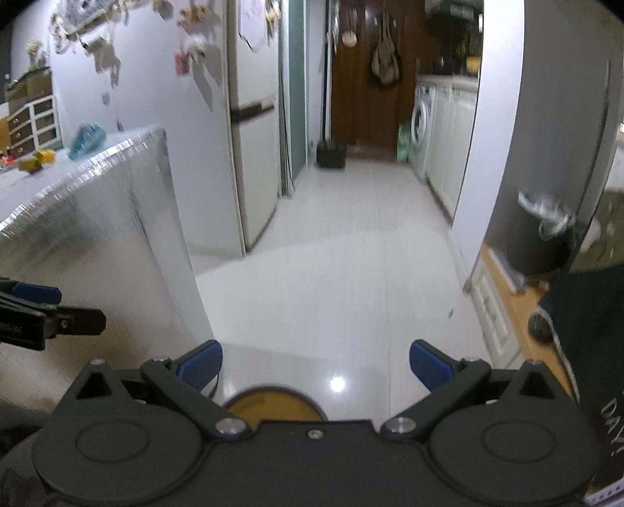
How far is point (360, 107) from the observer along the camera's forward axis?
263.3cm

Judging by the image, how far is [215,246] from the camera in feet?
4.504

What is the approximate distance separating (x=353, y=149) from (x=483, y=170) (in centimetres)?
199.5

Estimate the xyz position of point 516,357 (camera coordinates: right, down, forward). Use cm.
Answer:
(61.4, 26.8, 72.6)

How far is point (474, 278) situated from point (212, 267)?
1.202 m

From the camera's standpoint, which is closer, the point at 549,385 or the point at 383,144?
the point at 549,385

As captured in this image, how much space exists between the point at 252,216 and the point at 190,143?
1.553 feet

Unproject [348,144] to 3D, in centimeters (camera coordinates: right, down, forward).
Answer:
(31.2, -135.8, 288.9)

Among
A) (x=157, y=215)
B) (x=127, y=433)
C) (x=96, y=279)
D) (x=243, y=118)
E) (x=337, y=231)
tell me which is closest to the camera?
(x=127, y=433)

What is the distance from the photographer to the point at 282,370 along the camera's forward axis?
0.912 m

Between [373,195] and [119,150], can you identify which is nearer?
[119,150]

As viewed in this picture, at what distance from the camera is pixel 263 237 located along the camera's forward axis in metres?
1.539

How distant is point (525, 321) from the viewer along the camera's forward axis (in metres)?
0.729

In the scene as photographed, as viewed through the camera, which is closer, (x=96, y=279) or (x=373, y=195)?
(x=96, y=279)

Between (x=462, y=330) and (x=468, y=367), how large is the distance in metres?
1.102

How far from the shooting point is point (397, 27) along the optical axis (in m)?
2.049

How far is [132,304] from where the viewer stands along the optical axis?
47.4 cm

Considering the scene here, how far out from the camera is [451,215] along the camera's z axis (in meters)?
1.554

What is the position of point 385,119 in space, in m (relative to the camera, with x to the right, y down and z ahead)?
(0.694, -1.576, 2.680)

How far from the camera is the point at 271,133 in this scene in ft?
4.700

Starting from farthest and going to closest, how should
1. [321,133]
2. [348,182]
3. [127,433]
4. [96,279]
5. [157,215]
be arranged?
1. [321,133]
2. [348,182]
3. [157,215]
4. [96,279]
5. [127,433]

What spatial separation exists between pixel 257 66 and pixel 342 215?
1004 mm

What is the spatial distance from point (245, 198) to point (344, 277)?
1.869ft
